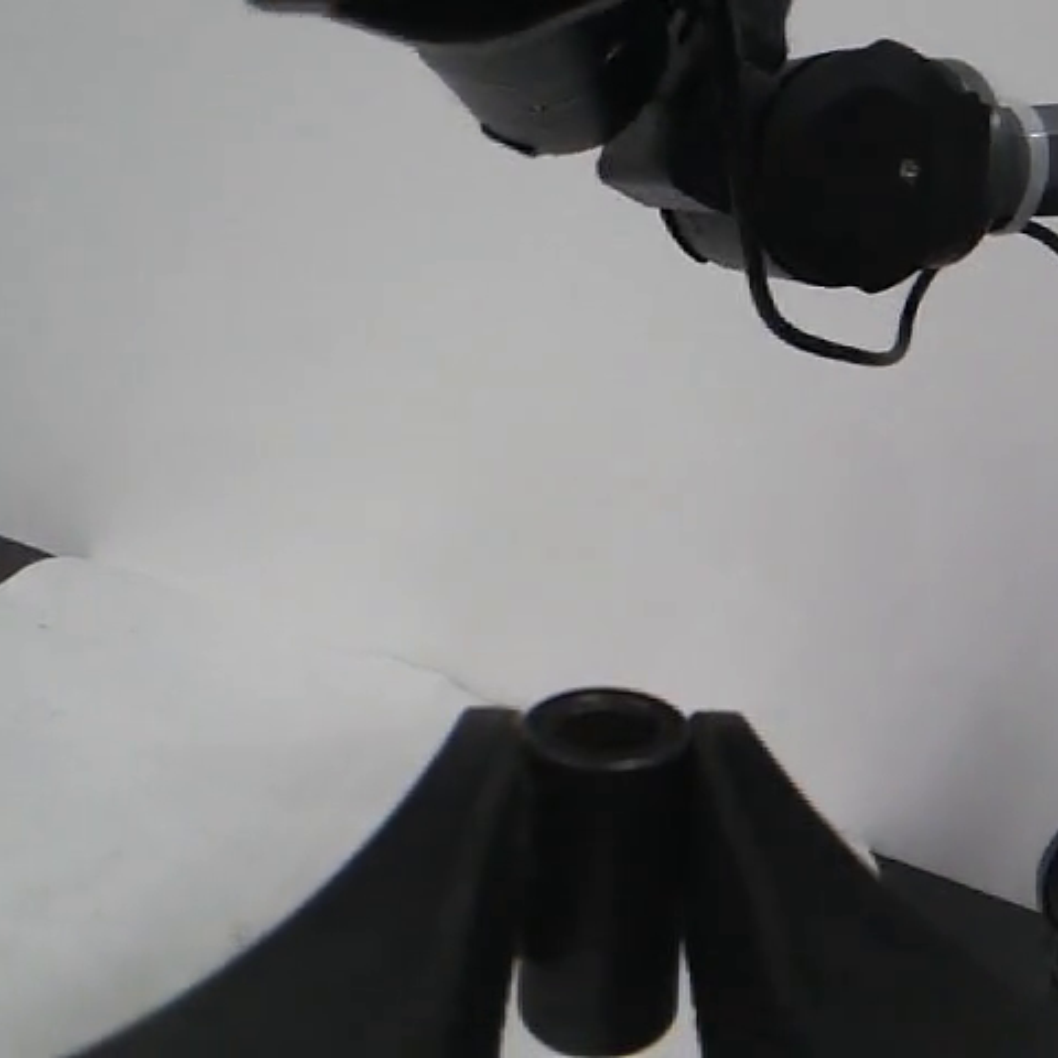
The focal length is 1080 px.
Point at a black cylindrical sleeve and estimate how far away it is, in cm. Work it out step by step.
Pixel: (600, 904)
Edge pixels: (525, 871), (681, 874)
Span in the image = sqrt((681 - 525)^2 + (874 - 871)^2) = 156 px
Real span: about 1.5 cm
Depth = focal length * real span / span in the image = 1080 * 1.5 / 156 = 10.4 cm
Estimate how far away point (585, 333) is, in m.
0.696
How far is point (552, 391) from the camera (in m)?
0.709
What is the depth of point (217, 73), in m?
0.691
